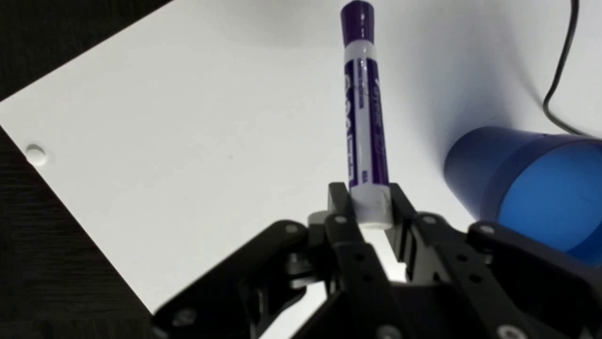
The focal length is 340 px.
closer to camera: the spot at pixel (413, 134) or the spot at pixel (419, 318)?
The spot at pixel (419, 318), by the look of it.

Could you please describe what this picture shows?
A black robotic gripper holds a purple and white marker above a white surface, with a blue cup-like container and a thin dark cable off to the right.

Next: depth of the point located at (211, 141) minus depth of the marker located at (365, 118). I need it in m.
Just about 0.075 meters.

Between the spot at pixel (463, 173) and the spot at pixel (73, 240), how much farther out is the latter? I need it in m.
by 0.726 meters

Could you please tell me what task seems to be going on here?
Picking up or moving a marker.

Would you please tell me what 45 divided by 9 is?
45 divided by 9 is 5.

